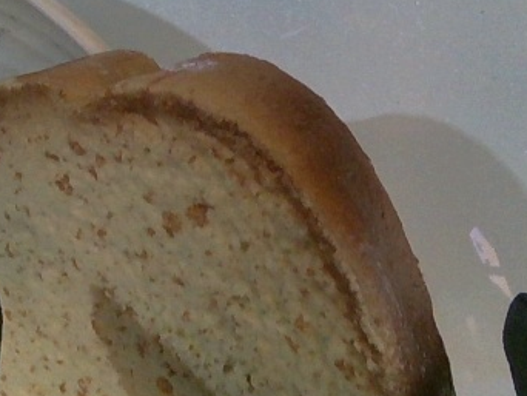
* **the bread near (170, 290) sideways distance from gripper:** left by 1.3 cm
